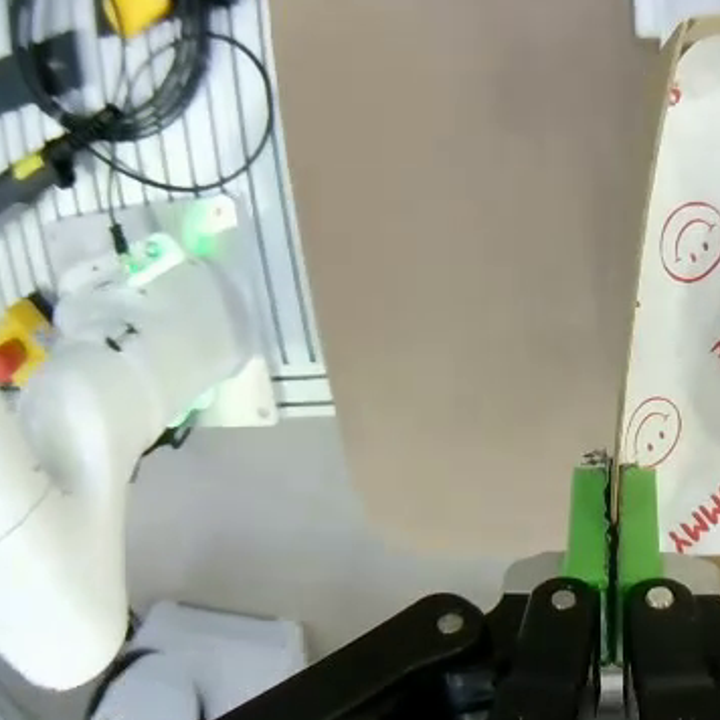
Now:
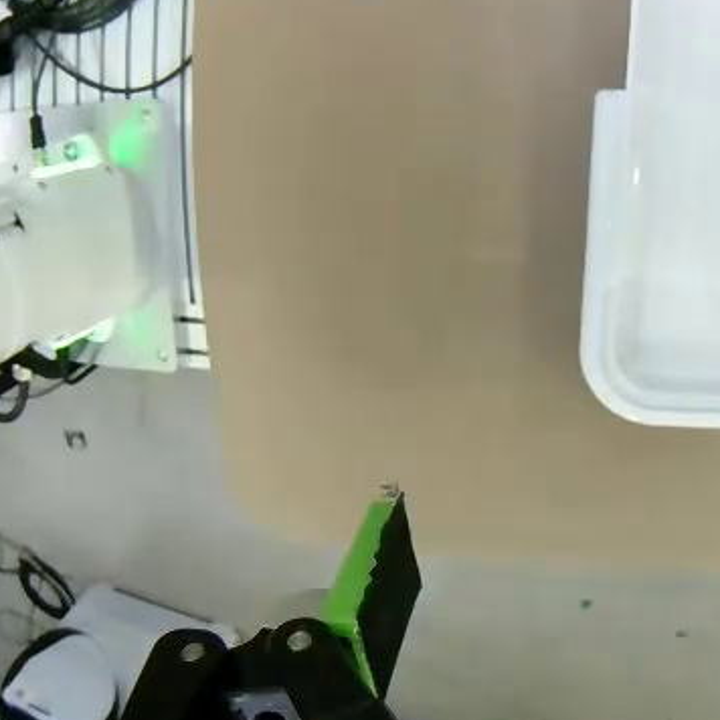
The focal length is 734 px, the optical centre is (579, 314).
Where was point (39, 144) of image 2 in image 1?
[122, 250]
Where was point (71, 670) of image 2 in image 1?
[153, 688]
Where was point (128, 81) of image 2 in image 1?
[194, 181]
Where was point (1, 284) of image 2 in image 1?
[140, 392]
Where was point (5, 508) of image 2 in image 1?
hidden
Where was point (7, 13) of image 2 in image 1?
[60, 129]
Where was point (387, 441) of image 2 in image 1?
[495, 468]
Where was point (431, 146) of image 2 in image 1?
[511, 243]
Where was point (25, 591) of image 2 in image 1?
hidden
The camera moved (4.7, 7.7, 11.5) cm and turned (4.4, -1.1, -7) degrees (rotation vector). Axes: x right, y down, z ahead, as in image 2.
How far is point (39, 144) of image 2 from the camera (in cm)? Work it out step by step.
Match in image 1: (122, 250)
Lens distortion: too large to triangulate
Estimated depth ≈ 47.8 cm
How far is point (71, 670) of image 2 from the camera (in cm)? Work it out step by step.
Match in image 1: (153, 688)
Lens distortion: too large to triangulate
Estimated depth ≈ 132.0 cm
